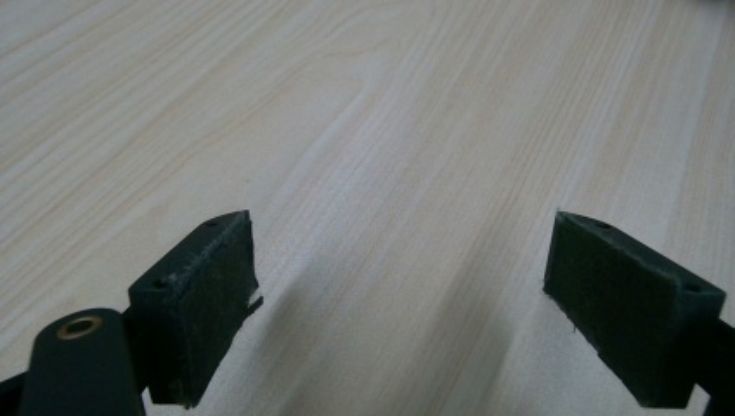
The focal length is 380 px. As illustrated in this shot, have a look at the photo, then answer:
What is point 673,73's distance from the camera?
16.3 cm

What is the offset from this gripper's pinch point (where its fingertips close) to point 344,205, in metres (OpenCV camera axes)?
(-0.018, -0.008, 0.019)

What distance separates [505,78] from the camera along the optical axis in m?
0.160

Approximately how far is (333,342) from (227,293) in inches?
1.71

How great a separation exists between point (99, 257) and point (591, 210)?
168 mm

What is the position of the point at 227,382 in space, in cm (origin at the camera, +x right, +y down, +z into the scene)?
(-4.0, 5.0, 10.7)

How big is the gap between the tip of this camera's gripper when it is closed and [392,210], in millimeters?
19

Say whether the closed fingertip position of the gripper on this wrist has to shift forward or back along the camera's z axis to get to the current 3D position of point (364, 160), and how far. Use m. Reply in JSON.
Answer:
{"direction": "forward", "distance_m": 0.027}

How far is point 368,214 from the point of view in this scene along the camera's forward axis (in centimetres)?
13.1

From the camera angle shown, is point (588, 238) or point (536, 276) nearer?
point (588, 238)

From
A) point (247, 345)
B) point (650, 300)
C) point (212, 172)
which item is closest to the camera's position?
point (650, 300)

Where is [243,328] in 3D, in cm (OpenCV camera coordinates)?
(-3.7, 3.6, 11.3)

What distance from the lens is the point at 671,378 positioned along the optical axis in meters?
0.065

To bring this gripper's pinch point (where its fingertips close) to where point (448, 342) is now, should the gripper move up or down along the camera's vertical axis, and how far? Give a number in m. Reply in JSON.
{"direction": "down", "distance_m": 0.033}

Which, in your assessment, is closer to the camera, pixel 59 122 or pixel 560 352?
pixel 560 352

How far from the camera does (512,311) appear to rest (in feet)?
0.383

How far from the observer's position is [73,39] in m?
0.168

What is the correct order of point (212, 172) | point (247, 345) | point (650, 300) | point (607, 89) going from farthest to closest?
point (607, 89), point (212, 172), point (247, 345), point (650, 300)

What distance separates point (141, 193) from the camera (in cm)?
13.3

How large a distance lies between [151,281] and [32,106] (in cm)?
14.0

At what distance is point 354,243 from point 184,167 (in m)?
0.069

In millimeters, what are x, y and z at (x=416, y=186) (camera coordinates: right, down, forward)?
(18, -8, 136)

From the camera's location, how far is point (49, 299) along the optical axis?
0.116 m

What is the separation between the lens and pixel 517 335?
114 mm

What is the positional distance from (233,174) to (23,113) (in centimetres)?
9.2

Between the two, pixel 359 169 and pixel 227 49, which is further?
pixel 227 49

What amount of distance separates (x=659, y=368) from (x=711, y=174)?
115 mm
